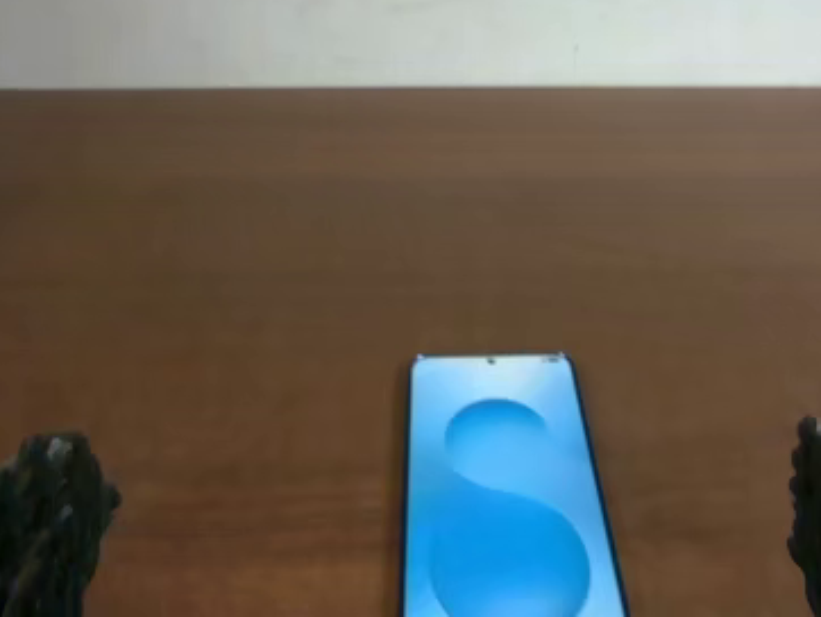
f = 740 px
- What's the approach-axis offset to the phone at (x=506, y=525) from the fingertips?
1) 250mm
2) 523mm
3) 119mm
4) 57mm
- 3
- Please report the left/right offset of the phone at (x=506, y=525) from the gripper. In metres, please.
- 0.019m to the right.
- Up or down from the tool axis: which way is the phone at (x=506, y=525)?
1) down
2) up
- 1
